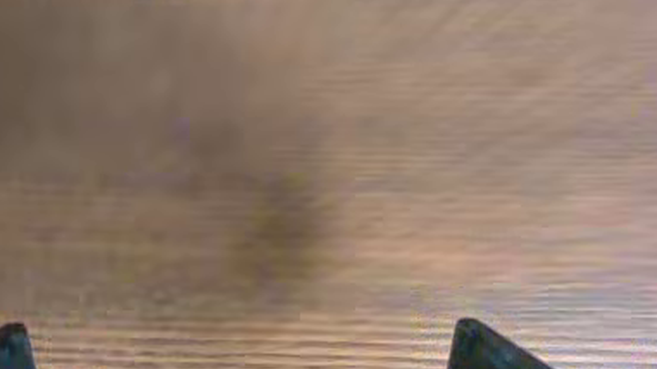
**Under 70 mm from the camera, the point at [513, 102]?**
No

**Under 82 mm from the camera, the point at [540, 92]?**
No

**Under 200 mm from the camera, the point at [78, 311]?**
Yes

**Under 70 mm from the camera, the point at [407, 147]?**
No

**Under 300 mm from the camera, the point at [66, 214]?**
Yes

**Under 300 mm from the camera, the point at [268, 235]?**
Yes

